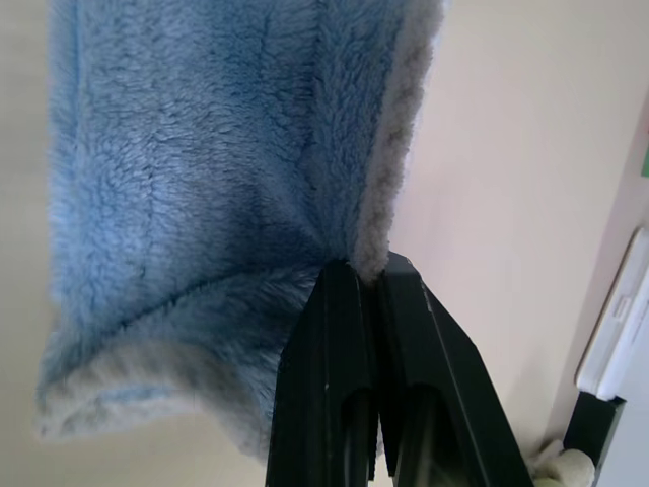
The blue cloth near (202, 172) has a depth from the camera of 9.2 centimeters.
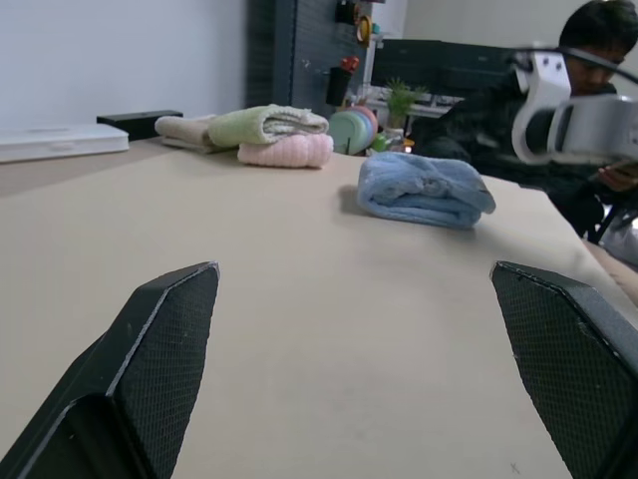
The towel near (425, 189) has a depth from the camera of 43.5 centimeters.
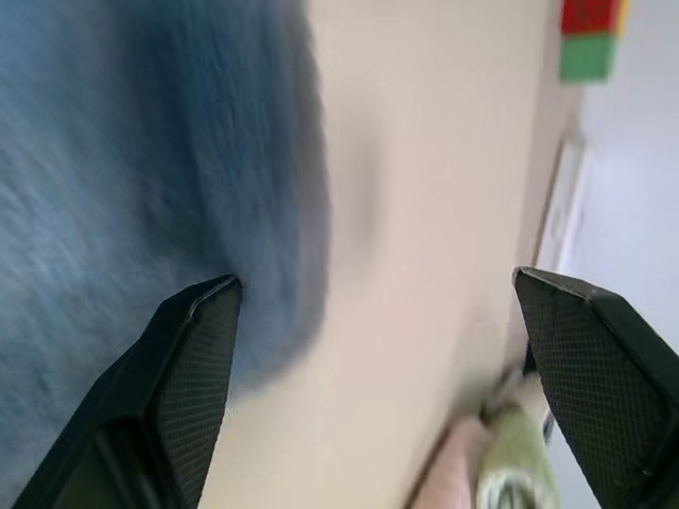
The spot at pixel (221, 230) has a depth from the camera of 10.0 centimeters.
